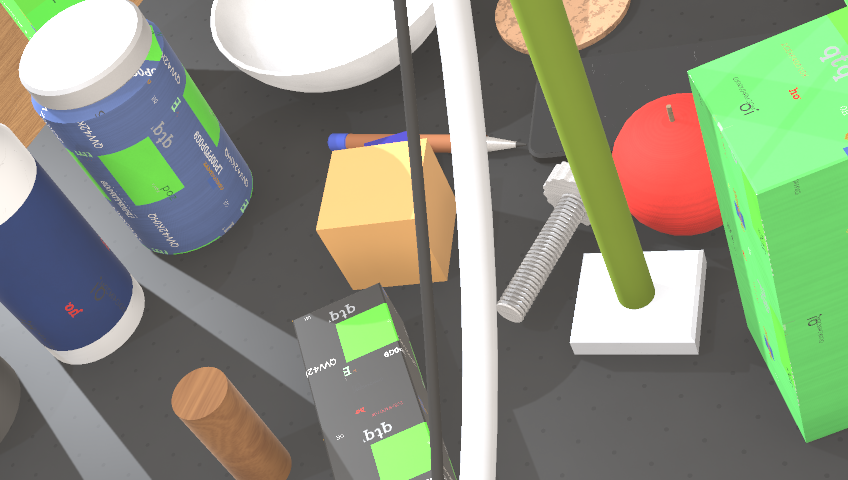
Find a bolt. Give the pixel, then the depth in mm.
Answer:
[545, 244], 667 mm

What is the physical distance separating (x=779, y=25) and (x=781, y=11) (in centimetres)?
1.1

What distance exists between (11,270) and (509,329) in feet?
0.87

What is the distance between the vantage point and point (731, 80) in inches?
19.08

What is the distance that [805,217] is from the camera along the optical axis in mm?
465

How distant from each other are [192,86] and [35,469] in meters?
0.23

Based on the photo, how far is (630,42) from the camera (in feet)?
2.54

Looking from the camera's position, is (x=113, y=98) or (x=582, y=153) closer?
(x=582, y=153)

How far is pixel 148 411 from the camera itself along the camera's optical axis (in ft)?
2.36

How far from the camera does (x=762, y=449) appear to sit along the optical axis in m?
0.59

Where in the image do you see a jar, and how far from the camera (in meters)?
(136, 124), 0.700 meters

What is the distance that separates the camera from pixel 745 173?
0.46 m

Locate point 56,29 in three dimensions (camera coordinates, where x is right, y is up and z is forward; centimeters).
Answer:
(-20.3, 11.7, 71.5)

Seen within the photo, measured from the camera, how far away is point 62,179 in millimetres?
867

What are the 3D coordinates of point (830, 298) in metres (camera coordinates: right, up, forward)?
(0.159, -0.023, 0.504)

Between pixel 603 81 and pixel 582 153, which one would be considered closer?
pixel 582 153

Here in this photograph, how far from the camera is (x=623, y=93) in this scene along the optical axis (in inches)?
29.09

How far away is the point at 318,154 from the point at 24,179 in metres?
0.19

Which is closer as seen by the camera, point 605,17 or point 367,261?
point 367,261
